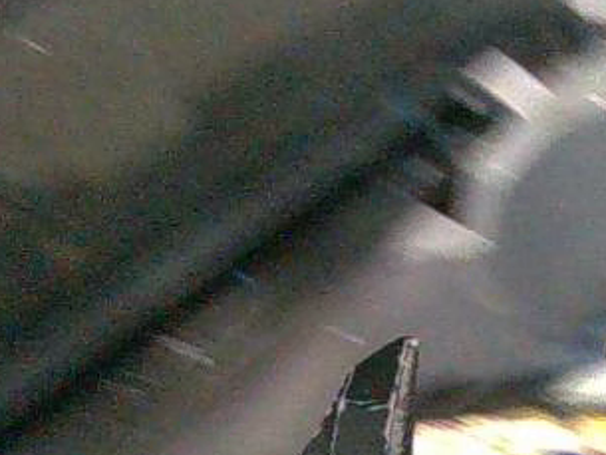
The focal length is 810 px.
Depth of the surface at 376,66 from the viewer?
Answer: 0.250 m.
Say how much deeper the surface at 44,390 sits than the surface at 376,396.
Answer: 0.147 m.
How far back from the lens is the surface at 523,424?
Answer: 0.268 m.
Please estimate how far the surface at 376,66 lies from the surface at 243,263.
Answer: 0.072 m.
Not the pixel distance, the real one: how far is the surface at 603,259 from the surface at 523,424?
Answer: 0.063 m.
Along the viewing direction, how far away is the surface at 243,263?
Answer: 0.246 m.
What's the z-distance of the surface at 193,368 from the camera?
Answer: 0.247 m.
